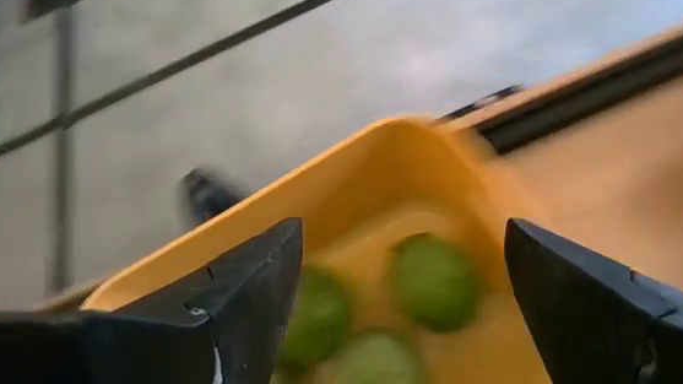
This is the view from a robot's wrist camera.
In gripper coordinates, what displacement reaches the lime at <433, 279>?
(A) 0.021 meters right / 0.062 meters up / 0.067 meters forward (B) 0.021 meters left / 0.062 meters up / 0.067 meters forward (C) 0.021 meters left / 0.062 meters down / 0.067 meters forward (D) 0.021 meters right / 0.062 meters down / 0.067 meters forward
(D) 0.021 meters right / 0.062 meters down / 0.067 meters forward
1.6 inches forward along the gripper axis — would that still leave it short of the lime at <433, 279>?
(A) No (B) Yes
(B) Yes
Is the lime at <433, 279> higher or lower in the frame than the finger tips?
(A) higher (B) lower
(B) lower
